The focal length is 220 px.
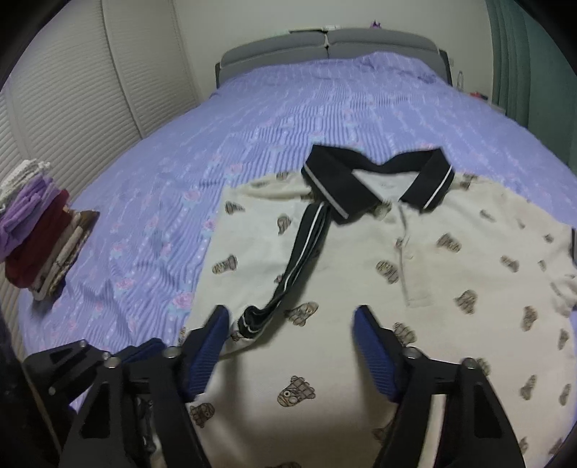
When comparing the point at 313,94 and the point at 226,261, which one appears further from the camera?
the point at 313,94

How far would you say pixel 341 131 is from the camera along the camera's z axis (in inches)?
11.51

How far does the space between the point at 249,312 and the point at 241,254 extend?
67 millimetres

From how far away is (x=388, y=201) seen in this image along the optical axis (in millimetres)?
191

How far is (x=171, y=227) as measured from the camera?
0.226m

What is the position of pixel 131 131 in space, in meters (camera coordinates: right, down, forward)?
(-1.160, -0.844, 1.140)

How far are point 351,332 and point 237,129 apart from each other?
420 mm

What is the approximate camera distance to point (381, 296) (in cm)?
13.9

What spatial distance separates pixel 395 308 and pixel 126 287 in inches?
9.83

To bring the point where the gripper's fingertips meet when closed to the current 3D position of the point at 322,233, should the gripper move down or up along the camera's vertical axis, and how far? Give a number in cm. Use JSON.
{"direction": "up", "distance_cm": 4.8}

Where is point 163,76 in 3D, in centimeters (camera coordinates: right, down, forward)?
(-110.6, -149.1, 125.4)

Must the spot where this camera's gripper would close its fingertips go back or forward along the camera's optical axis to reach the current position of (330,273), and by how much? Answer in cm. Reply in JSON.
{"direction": "forward", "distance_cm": 2.8}

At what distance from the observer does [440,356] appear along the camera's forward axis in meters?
0.102

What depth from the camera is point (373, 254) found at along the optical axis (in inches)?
6.34

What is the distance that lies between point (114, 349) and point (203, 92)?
2403mm

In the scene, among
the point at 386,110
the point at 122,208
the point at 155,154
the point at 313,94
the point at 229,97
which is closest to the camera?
the point at 122,208

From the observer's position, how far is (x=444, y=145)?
9.70 inches

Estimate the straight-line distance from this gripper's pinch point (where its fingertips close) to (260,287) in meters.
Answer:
0.036

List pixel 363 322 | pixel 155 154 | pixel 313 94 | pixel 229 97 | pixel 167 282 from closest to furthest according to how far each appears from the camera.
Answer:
pixel 363 322
pixel 167 282
pixel 155 154
pixel 313 94
pixel 229 97

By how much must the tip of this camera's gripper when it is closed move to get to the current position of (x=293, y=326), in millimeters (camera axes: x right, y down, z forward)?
(0, 13, 6)

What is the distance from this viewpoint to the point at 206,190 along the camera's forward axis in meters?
0.254

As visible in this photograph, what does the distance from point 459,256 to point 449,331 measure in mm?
66

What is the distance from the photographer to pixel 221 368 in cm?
12.3

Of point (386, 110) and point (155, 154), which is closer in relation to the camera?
point (386, 110)

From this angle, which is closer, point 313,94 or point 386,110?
point 386,110

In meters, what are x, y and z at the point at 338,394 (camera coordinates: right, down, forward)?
(0.027, 0.083, 0.105)

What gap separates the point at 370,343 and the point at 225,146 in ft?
1.163
